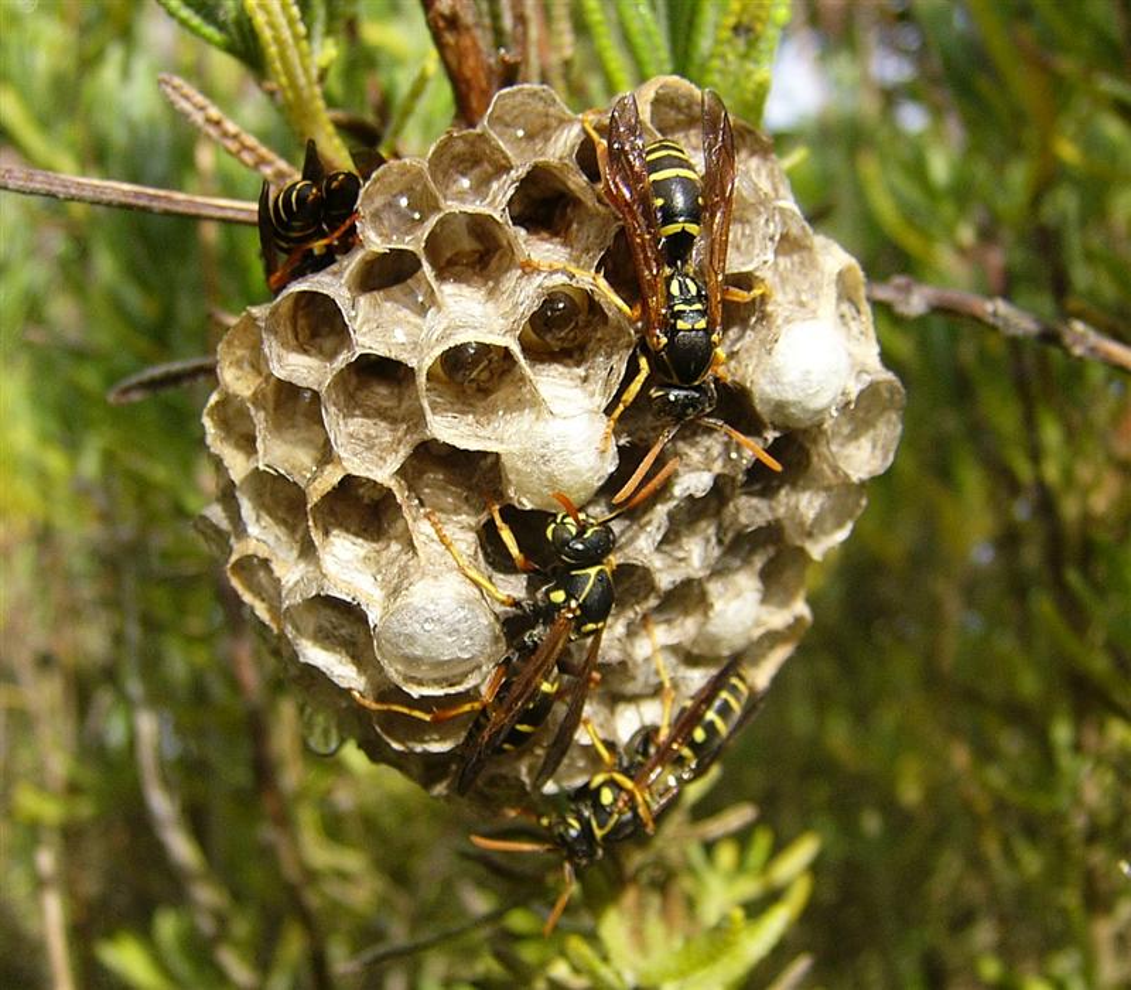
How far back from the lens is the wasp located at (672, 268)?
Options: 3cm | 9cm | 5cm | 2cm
9cm
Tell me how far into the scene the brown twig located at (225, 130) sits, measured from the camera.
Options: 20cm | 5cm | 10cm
10cm
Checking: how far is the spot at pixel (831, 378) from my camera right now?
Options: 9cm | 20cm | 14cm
9cm
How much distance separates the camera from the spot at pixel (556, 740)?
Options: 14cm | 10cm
10cm
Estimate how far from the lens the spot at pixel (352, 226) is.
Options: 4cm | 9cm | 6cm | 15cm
9cm
